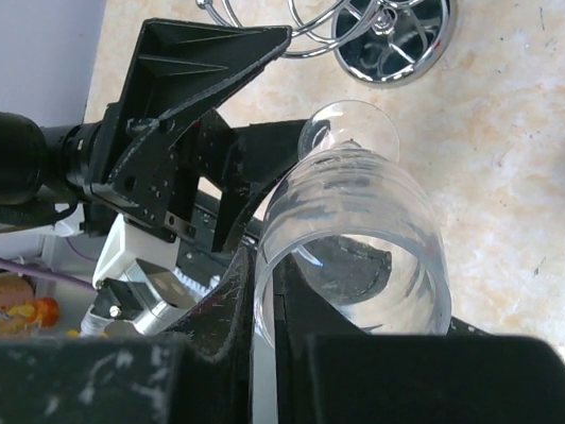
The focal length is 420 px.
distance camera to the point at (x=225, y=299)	9.7 centimetres
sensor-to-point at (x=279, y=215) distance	14.6 centimetres
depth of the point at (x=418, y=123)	48.9 centimetres
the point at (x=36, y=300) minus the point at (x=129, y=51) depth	16.7 centimetres
